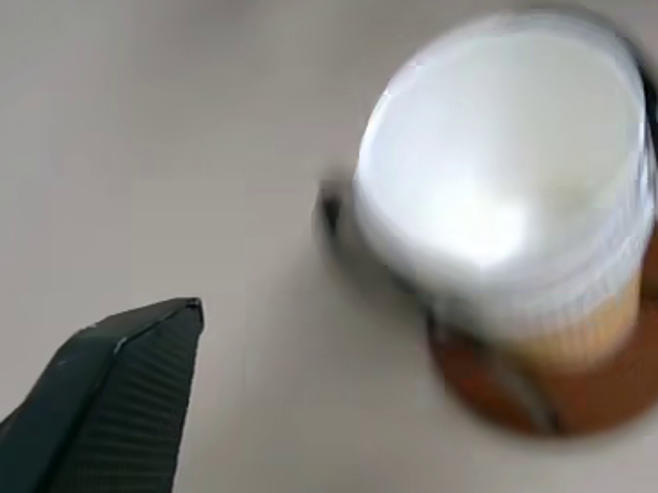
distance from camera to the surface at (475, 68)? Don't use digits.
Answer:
Eight inches
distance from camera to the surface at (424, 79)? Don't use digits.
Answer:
Eight inches
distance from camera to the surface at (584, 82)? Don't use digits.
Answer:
Seven inches
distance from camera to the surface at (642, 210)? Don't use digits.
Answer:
Seven inches
